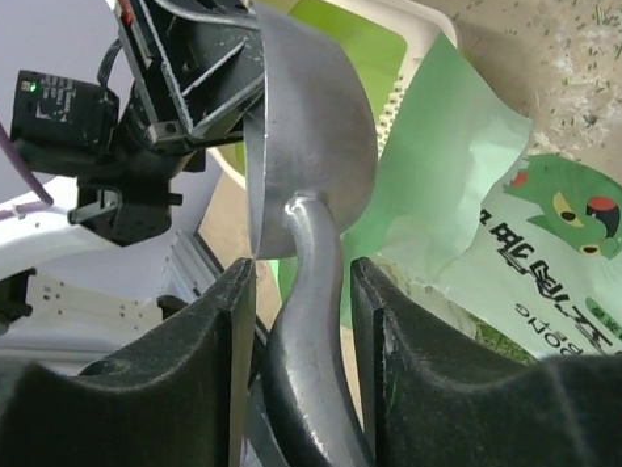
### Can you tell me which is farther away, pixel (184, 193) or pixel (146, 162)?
Pixel (184, 193)

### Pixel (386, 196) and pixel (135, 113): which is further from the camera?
Pixel (135, 113)

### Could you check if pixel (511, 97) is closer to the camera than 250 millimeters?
No

